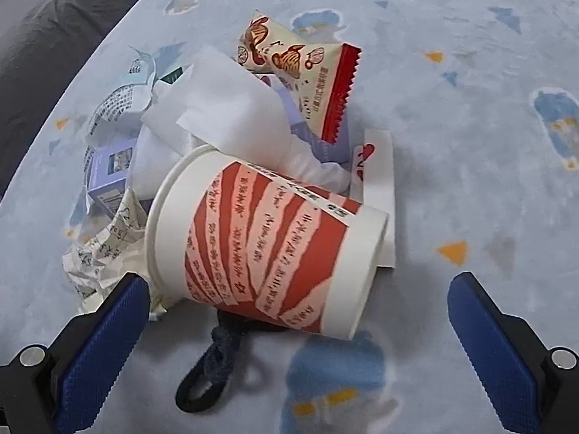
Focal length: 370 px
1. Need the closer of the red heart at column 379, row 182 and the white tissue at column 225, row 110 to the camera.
the white tissue
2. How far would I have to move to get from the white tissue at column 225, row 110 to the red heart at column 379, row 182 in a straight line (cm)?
Roughly 9.1 cm.
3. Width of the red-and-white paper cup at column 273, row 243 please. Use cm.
Best guess: 5.6 cm.
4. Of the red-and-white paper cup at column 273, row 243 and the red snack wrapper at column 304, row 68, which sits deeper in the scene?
Looks like the red snack wrapper.
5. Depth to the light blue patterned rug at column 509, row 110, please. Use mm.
234 mm from the camera.
